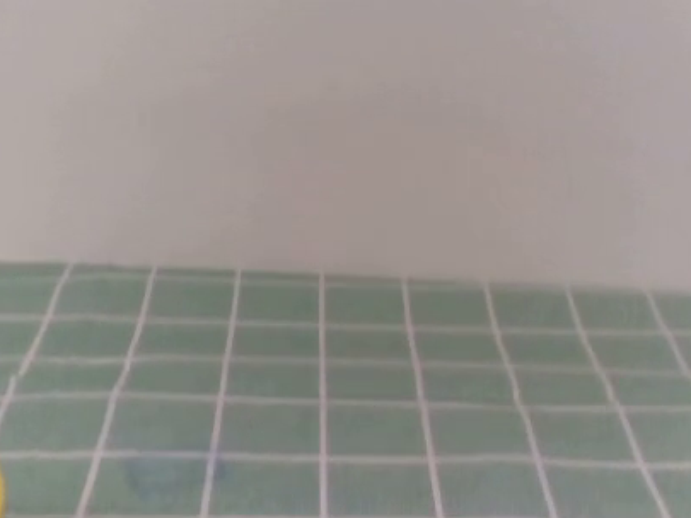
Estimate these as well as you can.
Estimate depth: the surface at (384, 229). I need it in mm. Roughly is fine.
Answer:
614 mm
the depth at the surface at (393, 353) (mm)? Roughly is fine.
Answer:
552 mm
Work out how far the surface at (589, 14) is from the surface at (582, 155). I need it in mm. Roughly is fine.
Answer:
83 mm
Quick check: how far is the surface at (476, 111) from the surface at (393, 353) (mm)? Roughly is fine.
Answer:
146 mm
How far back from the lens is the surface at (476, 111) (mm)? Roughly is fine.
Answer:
579 mm
